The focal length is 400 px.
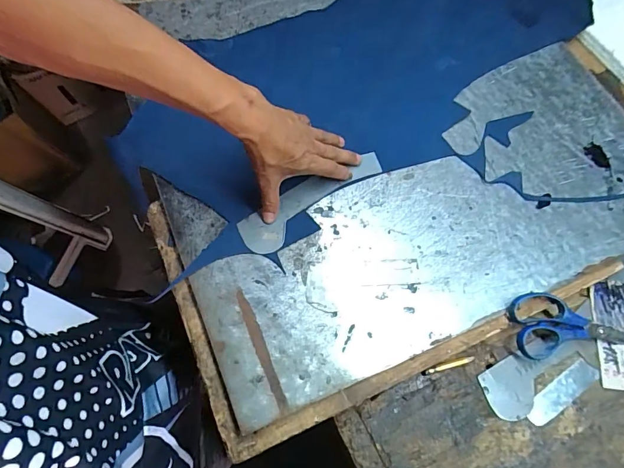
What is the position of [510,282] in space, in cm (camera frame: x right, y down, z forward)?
(23.1, 5.7, 47.8)

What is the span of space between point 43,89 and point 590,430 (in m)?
1.842

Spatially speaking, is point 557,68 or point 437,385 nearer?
point 437,385

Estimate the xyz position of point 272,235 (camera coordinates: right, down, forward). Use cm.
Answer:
(-4.9, 0.2, 48.7)

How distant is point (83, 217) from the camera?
4.603 ft

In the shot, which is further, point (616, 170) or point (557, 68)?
point (557, 68)

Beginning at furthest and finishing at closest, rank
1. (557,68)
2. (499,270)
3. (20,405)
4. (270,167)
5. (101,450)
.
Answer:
(557,68)
(499,270)
(270,167)
(101,450)
(20,405)

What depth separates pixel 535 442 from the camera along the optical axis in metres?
0.437

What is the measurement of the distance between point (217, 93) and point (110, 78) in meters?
0.088

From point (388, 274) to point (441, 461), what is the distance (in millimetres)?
203

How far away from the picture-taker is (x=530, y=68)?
60.1cm

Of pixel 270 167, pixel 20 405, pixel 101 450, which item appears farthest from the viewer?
pixel 270 167

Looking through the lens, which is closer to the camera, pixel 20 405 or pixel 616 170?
pixel 20 405

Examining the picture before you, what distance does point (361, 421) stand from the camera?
0.437 meters

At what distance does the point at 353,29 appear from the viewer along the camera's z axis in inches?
24.63

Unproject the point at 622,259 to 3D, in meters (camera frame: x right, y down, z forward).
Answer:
(0.369, 0.031, 0.495)

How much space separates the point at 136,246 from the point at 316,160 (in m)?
1.158

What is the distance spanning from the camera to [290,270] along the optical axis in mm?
471

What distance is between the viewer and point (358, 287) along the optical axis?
466 millimetres

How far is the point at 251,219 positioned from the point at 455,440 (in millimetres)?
334

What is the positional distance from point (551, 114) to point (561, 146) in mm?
49

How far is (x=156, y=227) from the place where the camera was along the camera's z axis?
1.618ft

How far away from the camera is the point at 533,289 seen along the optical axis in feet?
1.561
